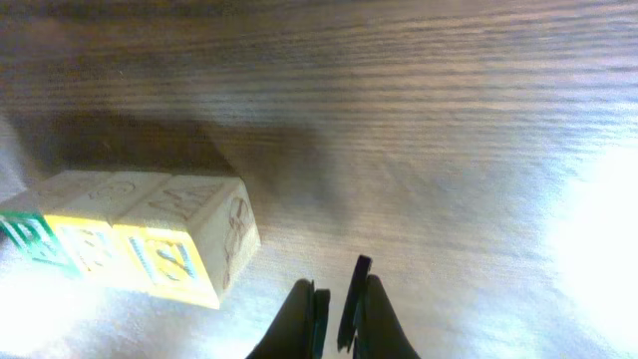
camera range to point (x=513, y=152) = 8.3 centimetres
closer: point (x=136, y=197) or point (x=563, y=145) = point (x=563, y=145)
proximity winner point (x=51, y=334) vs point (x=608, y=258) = point (x=608, y=258)
